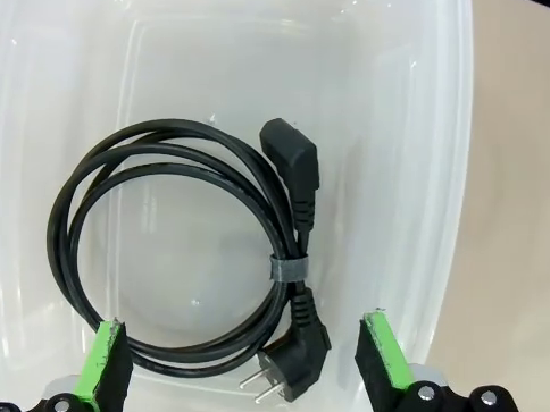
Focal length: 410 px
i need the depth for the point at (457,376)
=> 26.6 cm
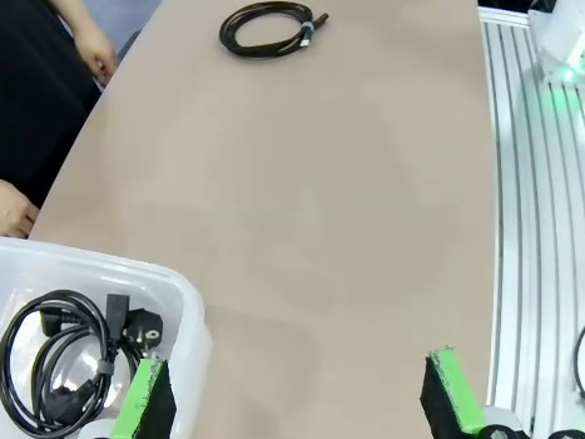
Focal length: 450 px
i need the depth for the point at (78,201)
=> 58.4 cm
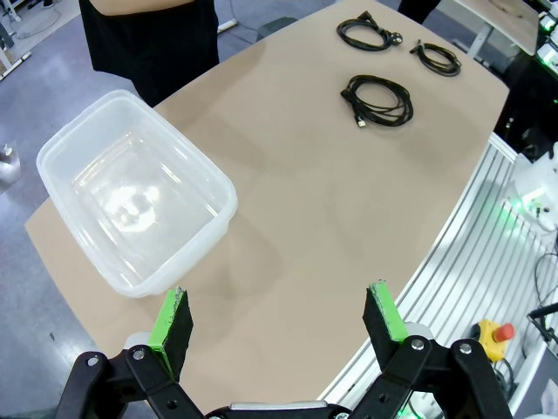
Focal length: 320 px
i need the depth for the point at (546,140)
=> 178.0 cm
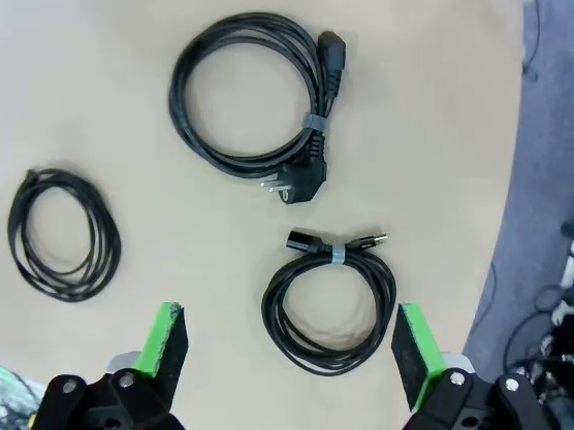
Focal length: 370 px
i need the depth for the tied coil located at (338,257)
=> 33.7 cm
